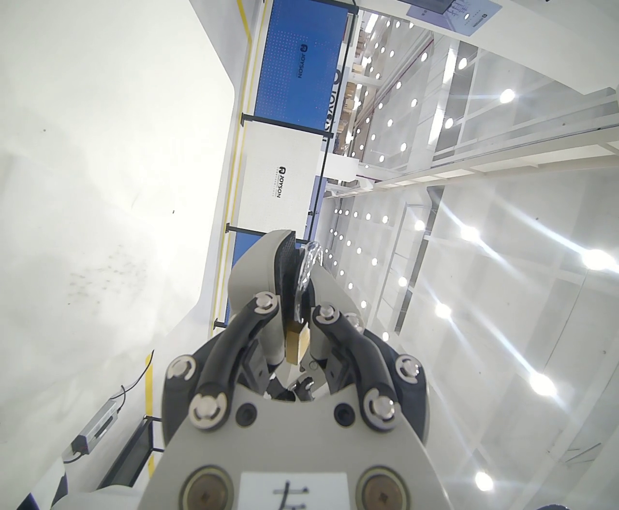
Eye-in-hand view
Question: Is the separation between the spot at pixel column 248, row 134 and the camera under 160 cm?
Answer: No

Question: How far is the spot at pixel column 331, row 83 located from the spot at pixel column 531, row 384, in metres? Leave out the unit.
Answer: 8.745

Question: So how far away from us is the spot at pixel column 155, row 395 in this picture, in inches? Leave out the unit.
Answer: 84.2

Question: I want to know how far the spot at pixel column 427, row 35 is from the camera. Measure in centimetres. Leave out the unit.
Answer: 817.5

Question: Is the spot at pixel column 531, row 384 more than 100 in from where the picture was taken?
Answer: Yes

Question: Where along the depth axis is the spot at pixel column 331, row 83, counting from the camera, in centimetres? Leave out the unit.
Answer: 277.1

